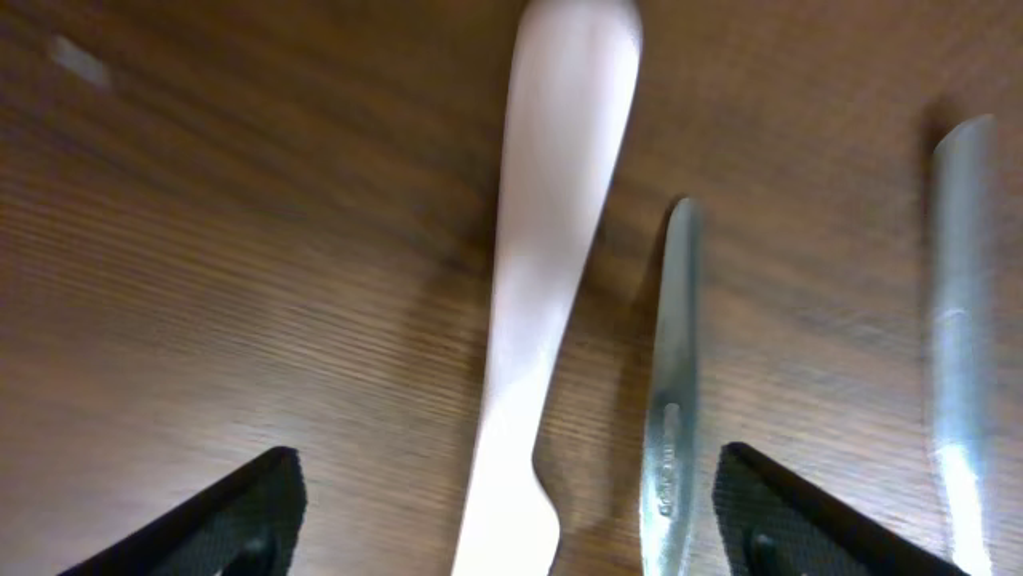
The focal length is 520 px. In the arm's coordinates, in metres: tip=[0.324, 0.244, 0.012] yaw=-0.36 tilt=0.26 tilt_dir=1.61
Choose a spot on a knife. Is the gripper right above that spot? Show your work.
Knife: pixel (668, 440)
Where the gripper would land: (516, 430)
Error right in the image ~ 0.033 m
Error up in the image ~ -0.003 m
Image right, in the arm's axes = (cos(yaw), sin(yaw)) = (cos(-0.36), sin(-0.36)) = (0.936, -0.352)
Image up, in the arm's axes = (-sin(yaw), cos(yaw)) = (0.352, 0.936)
Move = error right * image right + error up * image up = 0.033 * (0.936, -0.352) + (-0.003) * (0.352, 0.936) = (0.030, -0.014) m
Target = tip + move = (0.324, 0.244) + (0.030, -0.014) = (0.354, 0.230) m
Distance to move = sqrt(0.030**2 + (-0.014)**2) = 0.033 m
Lined up (within 0.02 m)? 0.033 >= 0.02, so no
